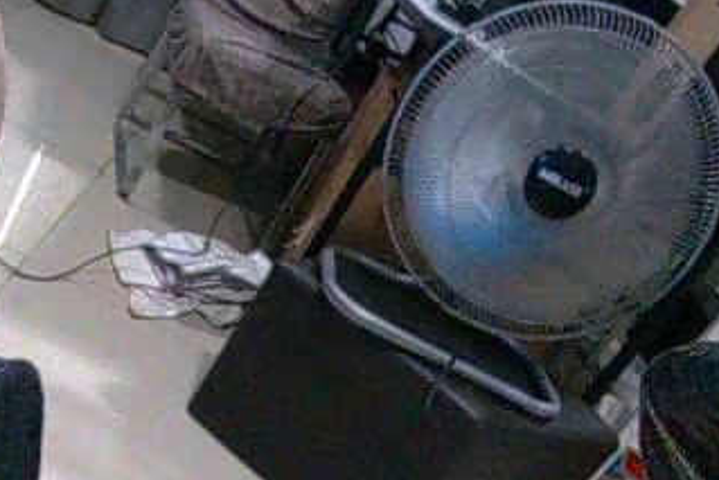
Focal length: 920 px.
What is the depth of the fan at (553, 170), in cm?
122.7
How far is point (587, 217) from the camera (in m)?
1.263
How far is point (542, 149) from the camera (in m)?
1.241
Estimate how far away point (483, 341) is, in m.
1.428
